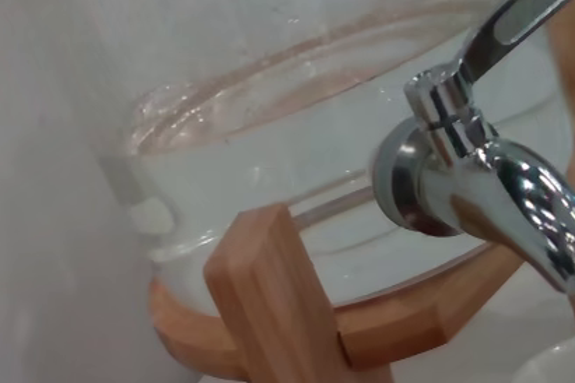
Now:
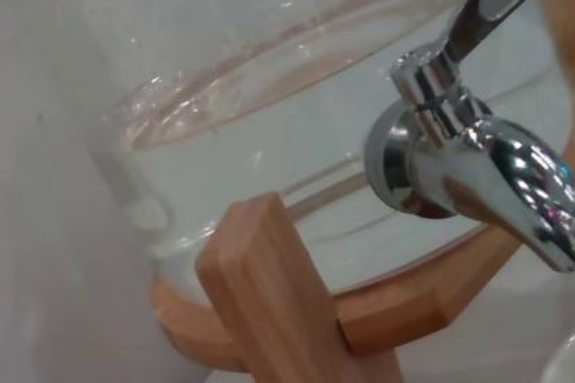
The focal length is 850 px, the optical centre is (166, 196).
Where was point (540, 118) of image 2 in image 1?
[542, 143]
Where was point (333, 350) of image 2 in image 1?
[333, 361]
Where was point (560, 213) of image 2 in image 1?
[565, 234]
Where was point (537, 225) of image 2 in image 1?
[543, 246]
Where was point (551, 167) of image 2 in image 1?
[559, 189]
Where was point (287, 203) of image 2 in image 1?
[293, 214]
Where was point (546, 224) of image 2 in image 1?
[551, 245]
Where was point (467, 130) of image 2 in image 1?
[477, 151]
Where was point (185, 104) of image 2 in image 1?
[191, 112]
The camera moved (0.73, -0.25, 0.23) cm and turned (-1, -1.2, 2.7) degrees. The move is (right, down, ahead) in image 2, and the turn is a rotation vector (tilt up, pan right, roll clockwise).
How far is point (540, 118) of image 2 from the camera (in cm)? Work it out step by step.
Same point in image 1: (542, 143)
Lens distortion: small
With the camera's turn undone = (542, 143) rotated by (1, 1.2, -2.7) degrees = (561, 109)
Shift in x = 561 - 540 = 21 px
Pixels from centre = 561 - 166 = 395 px
Depth = (focal length * move right - pixels from centre * move ahead) / shift = (850 * 0.73 - 395 * 0.23) / 21 = (620.5 - 90.85) / 21 = 529.65 / 21 = 25.2 cm
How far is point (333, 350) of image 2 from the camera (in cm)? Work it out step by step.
Same point in image 1: (333, 361)
Lens distortion: small
With the camera's turn undone = (333, 361) rotated by (1, 1.2, -2.7) degrees = (358, 338)
Shift in x = 358 - 333 = 25 px
Pixels from centre = 358 - 166 = 192 px
Depth = (focal length * move right - pixels from centre * move ahead) / shift = (850 * 0.73 - 192 * 0.23) / 25 = (620.5 - 44.16) / 25 = 576.34 / 25 = 23.1 cm
